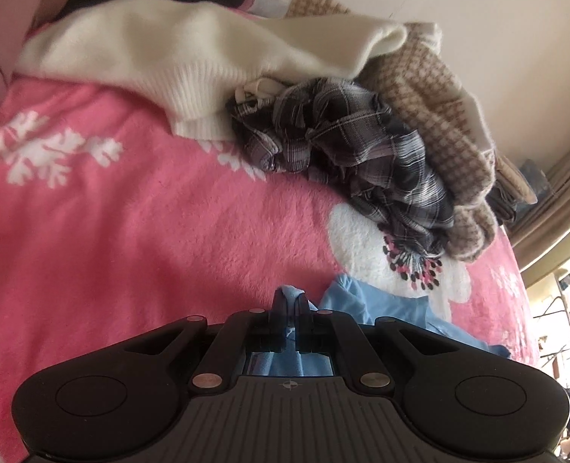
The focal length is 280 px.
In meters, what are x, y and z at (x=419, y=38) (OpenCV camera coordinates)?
(0.140, -0.204, 0.224)

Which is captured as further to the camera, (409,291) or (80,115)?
(409,291)

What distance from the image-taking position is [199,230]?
0.576ft

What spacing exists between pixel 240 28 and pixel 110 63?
119 millimetres

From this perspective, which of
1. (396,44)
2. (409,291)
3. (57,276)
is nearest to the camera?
(57,276)

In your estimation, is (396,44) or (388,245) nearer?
(396,44)

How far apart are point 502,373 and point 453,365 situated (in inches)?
0.60

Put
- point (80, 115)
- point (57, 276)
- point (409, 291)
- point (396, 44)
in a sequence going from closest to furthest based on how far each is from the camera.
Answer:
point (57, 276) → point (80, 115) → point (396, 44) → point (409, 291)

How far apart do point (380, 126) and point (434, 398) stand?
0.190 metres

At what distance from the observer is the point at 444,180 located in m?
0.252

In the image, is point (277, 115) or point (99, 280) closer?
point (99, 280)

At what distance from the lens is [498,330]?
310 millimetres

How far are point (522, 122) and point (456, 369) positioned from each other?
176.7 centimetres

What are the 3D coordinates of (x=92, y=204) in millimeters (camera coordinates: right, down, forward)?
(-117, -16, 144)

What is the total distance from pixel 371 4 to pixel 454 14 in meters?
0.418

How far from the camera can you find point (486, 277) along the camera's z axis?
0.370 m

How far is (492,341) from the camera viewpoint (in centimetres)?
29.0

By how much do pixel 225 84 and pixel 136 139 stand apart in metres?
0.085

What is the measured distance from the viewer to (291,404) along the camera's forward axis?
55mm

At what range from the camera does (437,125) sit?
23.0cm

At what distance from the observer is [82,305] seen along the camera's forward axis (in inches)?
4.51

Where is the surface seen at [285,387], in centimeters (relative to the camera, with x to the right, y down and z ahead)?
(0.0, 3.7, 6.1)

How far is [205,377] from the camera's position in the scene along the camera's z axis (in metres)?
0.062
